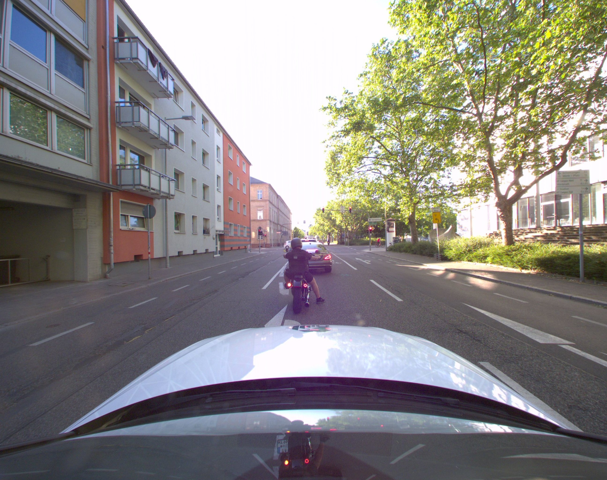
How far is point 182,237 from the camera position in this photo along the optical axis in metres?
15.0

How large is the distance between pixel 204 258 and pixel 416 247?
17.4m

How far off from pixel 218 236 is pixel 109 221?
12.4 metres

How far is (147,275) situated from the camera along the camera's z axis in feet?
35.3

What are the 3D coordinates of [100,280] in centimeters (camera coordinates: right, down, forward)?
(-840, 167, 920)

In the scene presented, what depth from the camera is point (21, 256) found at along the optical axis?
8.93 meters

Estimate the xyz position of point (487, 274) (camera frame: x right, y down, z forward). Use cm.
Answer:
(730, 142, 923)

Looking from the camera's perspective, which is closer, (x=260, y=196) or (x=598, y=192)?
(x=598, y=192)

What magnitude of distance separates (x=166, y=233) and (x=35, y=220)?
16.1 ft

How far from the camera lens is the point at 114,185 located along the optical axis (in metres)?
9.90

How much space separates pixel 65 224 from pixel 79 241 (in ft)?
3.24

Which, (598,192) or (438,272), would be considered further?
(598,192)

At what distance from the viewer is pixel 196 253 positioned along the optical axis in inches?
669

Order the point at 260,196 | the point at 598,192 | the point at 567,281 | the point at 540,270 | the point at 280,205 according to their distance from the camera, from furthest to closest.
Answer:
the point at 280,205, the point at 260,196, the point at 598,192, the point at 540,270, the point at 567,281

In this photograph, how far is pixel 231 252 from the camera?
2476cm

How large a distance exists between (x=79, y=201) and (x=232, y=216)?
1579 cm

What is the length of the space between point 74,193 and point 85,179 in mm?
1190

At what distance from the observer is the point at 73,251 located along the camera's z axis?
9.08 meters

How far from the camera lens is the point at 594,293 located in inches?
232

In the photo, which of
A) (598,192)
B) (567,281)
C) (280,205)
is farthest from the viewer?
(280,205)

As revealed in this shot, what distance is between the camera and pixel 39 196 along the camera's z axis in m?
7.76

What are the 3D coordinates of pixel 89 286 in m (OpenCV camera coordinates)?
(-7.95, 1.70, 8.28)

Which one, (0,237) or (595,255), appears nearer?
(595,255)
